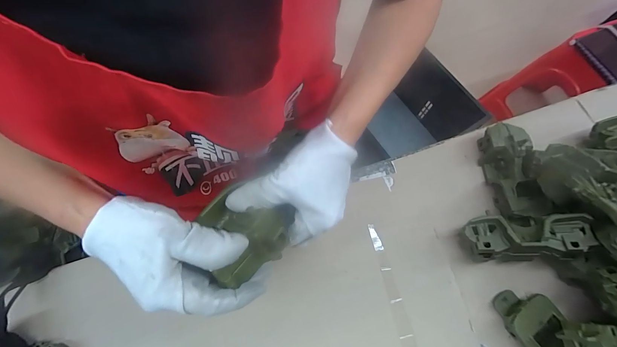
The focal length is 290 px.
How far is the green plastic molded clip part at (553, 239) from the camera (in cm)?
43.6
